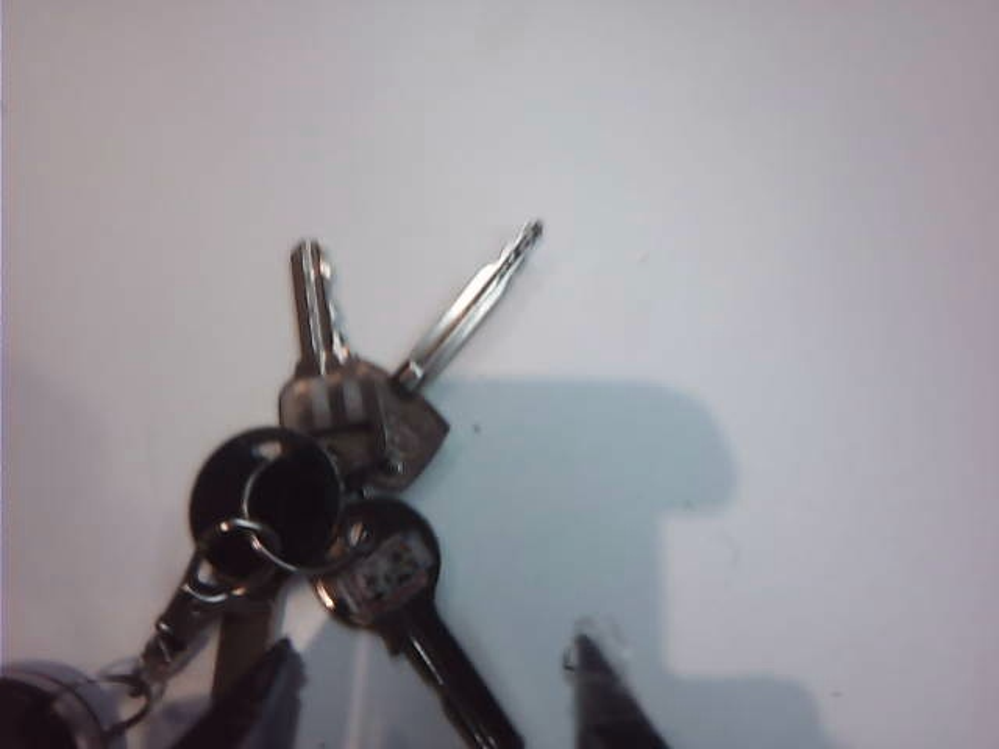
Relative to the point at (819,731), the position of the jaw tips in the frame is higher.
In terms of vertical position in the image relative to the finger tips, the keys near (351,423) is further up.
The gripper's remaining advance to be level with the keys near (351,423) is 4.3 centimetres.
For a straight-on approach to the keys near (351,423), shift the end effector 2.0 centimetres left and 0.6 centimetres up.
